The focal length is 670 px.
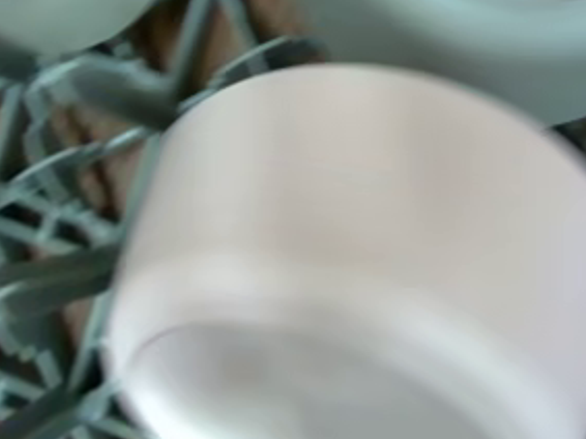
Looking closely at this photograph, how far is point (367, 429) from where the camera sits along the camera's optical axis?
0.12 metres

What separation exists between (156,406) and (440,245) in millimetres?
66

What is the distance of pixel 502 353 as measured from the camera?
0.384 ft

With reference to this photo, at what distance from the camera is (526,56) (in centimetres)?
14.1

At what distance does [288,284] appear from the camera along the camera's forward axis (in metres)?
0.12

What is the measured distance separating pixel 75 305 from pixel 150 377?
0.11 meters

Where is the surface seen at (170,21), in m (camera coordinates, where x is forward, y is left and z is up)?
(0.227, 0.041, 0.066)

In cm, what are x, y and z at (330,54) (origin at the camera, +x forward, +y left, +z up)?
(17.9, -0.9, 4.3)

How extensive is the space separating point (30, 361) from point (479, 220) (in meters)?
0.17

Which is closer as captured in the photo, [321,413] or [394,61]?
[321,413]

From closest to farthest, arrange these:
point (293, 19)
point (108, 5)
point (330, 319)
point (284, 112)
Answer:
point (330, 319) < point (284, 112) < point (108, 5) < point (293, 19)

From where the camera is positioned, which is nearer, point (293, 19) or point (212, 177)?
point (212, 177)

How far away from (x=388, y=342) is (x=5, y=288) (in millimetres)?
88

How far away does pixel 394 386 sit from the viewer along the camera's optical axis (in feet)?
0.38

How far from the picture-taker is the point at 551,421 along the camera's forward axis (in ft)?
0.40

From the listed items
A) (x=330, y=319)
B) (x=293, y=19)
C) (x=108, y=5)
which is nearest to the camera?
(x=330, y=319)

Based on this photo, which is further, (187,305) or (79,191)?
(79,191)

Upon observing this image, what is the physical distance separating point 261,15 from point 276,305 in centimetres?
13.4

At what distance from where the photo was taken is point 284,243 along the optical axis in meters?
0.12

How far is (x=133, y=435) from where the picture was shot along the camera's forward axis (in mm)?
226

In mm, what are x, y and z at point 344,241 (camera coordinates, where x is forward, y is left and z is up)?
(120, -9, -4)

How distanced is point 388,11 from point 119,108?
73mm

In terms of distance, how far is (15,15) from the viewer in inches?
6.88
